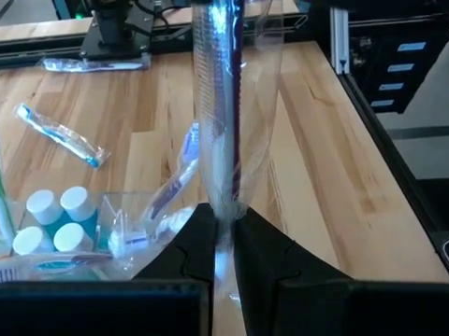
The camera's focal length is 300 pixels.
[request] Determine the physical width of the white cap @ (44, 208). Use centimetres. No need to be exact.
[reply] about 2 cm
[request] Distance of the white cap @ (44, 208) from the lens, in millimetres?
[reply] about 242 mm
